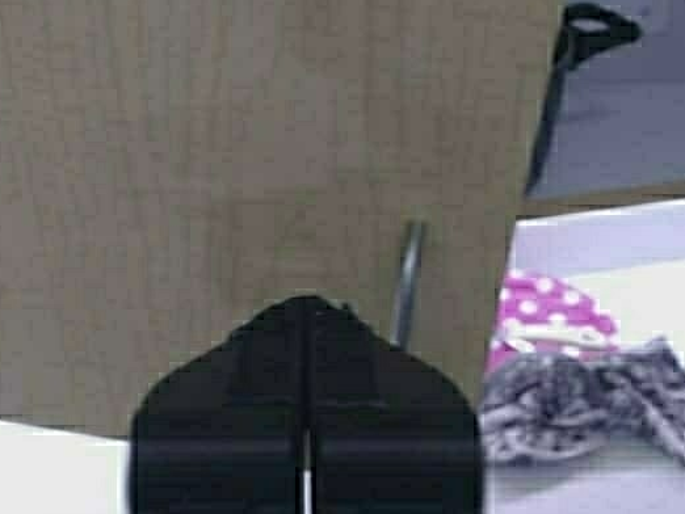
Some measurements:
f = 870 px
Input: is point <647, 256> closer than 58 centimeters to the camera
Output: No
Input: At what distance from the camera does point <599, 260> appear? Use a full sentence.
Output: In camera coordinates, point <599, 260> has a depth of 111.2 centimeters.
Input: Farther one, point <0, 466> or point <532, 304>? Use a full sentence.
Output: Of point <0, 466> and point <532, 304>, the one sitting further away is point <532, 304>.
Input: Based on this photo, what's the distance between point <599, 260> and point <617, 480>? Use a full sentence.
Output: The 3D distance between point <599, 260> and point <617, 480> comes to 35.0 centimeters.
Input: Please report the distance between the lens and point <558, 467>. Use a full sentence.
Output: Point <558, 467> has a depth from the camera of 85.1 centimeters.
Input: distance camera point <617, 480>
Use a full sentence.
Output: Point <617, 480> is at a depth of 83.9 centimeters.
